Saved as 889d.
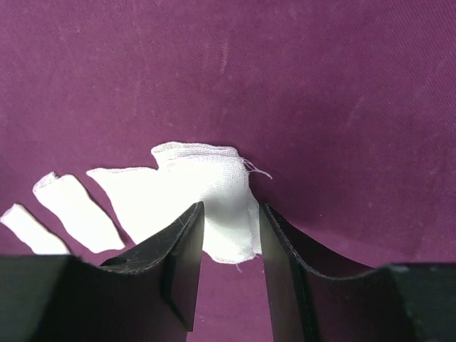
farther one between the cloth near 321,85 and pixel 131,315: the cloth near 321,85
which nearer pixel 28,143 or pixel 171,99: pixel 171,99
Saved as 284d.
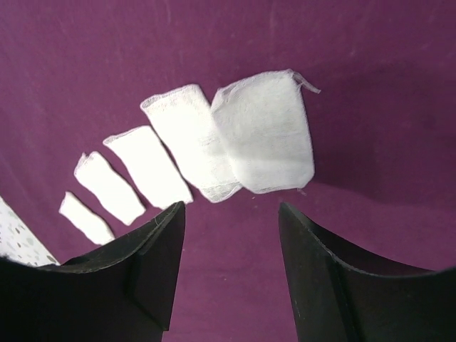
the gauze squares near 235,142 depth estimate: 165 mm
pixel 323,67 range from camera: 126 mm
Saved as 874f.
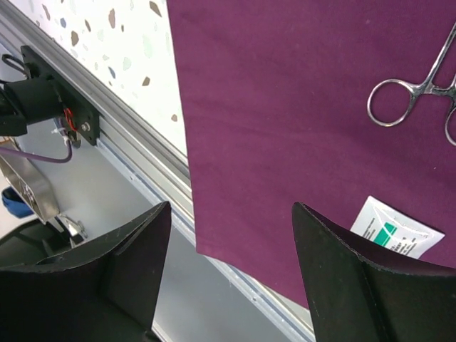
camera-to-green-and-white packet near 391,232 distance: 194 mm
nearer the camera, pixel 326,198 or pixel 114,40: pixel 326,198
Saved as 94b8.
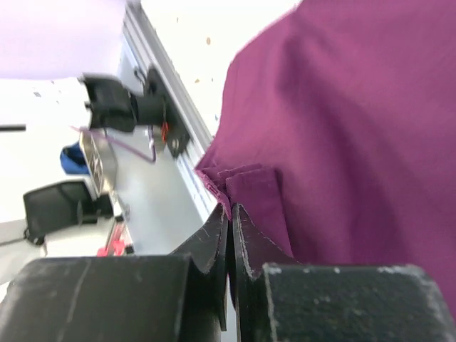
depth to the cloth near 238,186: 153 mm
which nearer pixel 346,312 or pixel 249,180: pixel 346,312
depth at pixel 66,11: 599 mm
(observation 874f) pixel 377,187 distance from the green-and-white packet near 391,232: 35 mm
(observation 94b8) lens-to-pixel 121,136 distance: 802 mm
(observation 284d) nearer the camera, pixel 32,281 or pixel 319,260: pixel 32,281
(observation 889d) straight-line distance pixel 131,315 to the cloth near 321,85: 96 mm
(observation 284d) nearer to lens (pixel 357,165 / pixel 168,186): pixel 357,165
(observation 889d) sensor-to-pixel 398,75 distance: 96 mm
